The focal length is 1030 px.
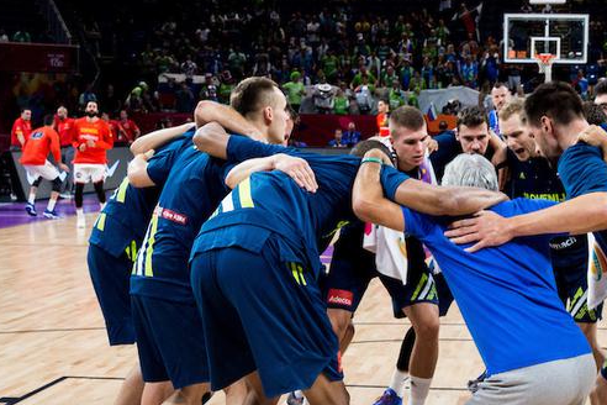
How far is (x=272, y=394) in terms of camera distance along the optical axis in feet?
13.0

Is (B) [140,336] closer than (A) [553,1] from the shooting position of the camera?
Yes

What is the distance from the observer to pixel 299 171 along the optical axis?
13.4 feet

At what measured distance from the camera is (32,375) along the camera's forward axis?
25.2ft

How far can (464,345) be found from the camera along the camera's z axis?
853 centimetres

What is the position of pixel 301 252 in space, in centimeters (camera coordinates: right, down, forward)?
(-1, 20, 408)

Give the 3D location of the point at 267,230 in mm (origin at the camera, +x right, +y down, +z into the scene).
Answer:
(-137, 107, 4022)

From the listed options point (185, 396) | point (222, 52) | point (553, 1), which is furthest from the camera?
point (222, 52)

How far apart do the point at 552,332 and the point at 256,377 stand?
4.25ft

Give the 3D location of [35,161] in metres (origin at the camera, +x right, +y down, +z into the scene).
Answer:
(-4.70, -0.73, 18.94)

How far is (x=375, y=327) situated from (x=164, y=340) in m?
5.14

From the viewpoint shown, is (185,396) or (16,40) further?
(16,40)

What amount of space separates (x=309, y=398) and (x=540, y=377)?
963 millimetres

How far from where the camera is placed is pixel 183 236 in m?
4.73

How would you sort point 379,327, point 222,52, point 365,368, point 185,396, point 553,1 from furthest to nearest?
point 222,52 → point 553,1 → point 379,327 → point 365,368 → point 185,396

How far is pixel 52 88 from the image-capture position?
3106 cm

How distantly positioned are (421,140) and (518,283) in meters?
1.42

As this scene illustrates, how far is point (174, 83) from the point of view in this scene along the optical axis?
2969 cm

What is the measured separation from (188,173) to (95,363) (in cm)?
371

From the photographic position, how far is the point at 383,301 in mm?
11125

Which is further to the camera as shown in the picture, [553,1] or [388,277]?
[553,1]

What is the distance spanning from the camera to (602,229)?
153 inches

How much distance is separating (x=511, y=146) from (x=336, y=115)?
20.1m
